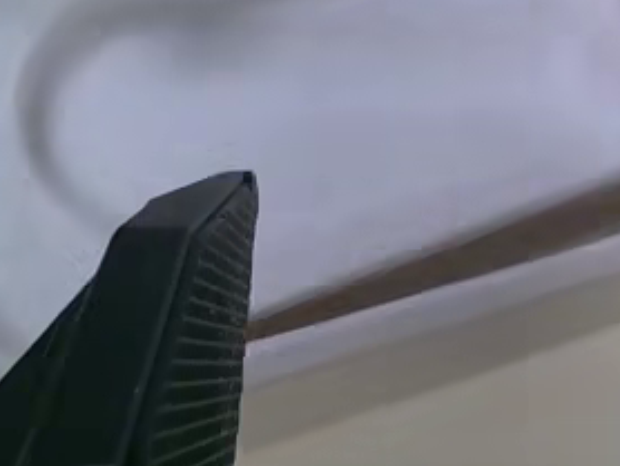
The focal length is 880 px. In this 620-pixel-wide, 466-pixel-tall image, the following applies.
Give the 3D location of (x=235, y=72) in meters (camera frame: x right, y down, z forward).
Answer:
(-0.017, -0.038, 0.204)

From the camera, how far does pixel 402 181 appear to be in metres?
0.20

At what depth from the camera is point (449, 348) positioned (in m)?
0.17

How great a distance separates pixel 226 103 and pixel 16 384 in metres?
0.14

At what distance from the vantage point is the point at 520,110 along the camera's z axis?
0.711 feet

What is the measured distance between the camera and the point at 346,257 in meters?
0.18

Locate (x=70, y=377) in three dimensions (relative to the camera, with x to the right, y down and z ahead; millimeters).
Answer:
(-17, 10, 67)

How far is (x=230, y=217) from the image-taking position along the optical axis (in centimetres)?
9.0

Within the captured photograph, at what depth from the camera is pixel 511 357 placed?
6.81 inches

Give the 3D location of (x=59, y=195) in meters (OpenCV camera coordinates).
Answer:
(-0.050, -0.008, 0.179)

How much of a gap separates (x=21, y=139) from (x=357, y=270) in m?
0.07

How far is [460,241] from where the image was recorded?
0.19 meters

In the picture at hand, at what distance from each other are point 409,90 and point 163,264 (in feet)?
0.48

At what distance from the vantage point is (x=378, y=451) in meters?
0.15

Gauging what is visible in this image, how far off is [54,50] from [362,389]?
101mm

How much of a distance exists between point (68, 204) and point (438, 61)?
98 mm

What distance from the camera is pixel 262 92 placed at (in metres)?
0.20

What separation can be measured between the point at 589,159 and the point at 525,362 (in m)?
0.06
